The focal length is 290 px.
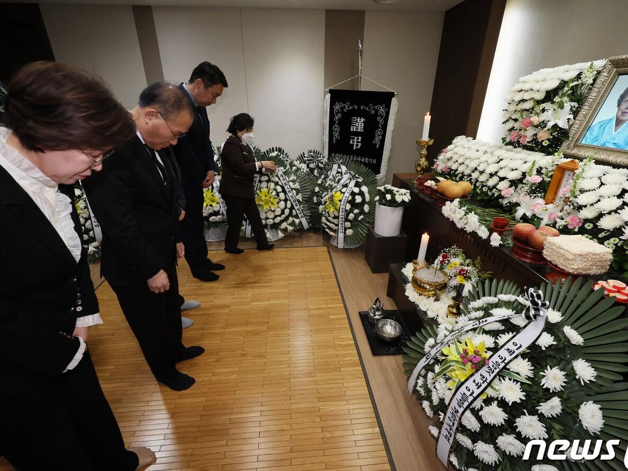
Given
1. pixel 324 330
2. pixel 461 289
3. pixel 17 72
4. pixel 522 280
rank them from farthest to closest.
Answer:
1. pixel 324 330
2. pixel 461 289
3. pixel 522 280
4. pixel 17 72

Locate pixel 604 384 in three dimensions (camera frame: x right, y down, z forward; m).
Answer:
(1.02, 0.52, 1.07)

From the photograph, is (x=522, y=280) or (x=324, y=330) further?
(x=324, y=330)

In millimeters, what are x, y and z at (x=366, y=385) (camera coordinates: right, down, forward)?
(343, 988, 1946)

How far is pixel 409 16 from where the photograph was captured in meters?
4.48

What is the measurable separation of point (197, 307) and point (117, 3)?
4.56 meters

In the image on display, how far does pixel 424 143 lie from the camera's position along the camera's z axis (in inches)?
112

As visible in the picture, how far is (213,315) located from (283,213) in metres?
1.68

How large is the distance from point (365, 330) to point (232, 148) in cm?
211

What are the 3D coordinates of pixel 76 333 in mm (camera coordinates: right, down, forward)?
(-893, 370, 1081)

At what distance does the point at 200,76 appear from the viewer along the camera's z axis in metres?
2.32

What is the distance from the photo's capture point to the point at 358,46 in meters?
4.52

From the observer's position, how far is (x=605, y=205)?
1.49 m

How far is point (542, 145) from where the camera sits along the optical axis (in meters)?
2.23

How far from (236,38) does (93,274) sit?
3882 mm

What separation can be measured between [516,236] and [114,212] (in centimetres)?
208

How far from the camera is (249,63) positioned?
4.57 metres

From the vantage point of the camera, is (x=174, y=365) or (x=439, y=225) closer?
(x=174, y=365)

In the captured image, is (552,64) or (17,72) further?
(552,64)

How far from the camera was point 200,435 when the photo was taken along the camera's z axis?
5.43ft

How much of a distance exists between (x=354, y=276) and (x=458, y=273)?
1197 millimetres

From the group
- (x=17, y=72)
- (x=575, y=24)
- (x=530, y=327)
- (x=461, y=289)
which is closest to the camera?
(x=17, y=72)

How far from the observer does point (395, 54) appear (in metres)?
4.69
